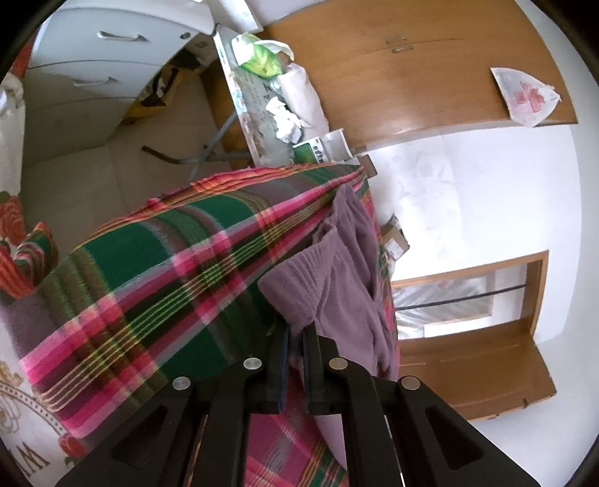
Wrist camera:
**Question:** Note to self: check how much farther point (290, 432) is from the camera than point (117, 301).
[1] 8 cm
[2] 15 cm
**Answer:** [1] 8 cm

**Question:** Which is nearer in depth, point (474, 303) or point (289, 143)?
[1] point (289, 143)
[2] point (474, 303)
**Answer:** [1] point (289, 143)

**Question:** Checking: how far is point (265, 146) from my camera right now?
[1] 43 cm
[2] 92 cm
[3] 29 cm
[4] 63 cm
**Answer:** [1] 43 cm

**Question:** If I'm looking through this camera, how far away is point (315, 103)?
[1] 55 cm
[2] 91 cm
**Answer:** [1] 55 cm

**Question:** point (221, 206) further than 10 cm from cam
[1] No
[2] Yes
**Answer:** [2] Yes

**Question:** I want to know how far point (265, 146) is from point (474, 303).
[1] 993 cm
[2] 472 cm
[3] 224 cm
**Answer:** [3] 224 cm

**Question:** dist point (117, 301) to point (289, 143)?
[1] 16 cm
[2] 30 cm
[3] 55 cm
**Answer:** [3] 55 cm

